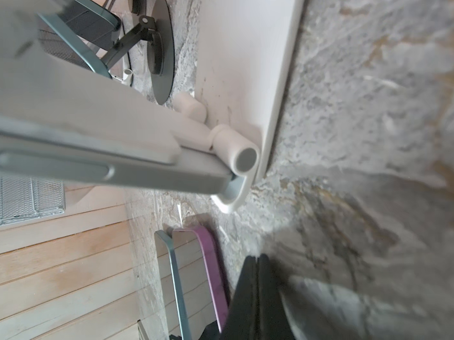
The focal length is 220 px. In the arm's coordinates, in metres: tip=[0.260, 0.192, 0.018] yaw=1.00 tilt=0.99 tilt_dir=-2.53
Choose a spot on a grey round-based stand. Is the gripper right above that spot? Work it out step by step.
Grey round-based stand: at (162, 80)
Spot straight below the gripper: (264, 260)
Offset right in the image ~ -0.141 m
Offset up in the image ~ 0.089 m
Image right, in the arm's axes = (cos(yaw), sin(yaw)) = (cos(1.00), sin(1.00)) = (0.540, 0.841)
Image up, in the arm's axes = (-sin(yaw), cos(yaw)) = (-0.841, 0.540)
Move = offset right * image right + offset up * image up = -0.141 * (0.540, 0.841) + 0.089 * (-0.841, 0.540) = (-0.151, -0.071) m
New position = tip + move = (0.260, 0.192) + (-0.151, -0.071) = (0.109, 0.121) m
Distance to move = sqrt((-0.151)**2 + (-0.071)**2) = 0.167 m
Lined up (within 0.02 m)? 0.167 >= 0.02, so no
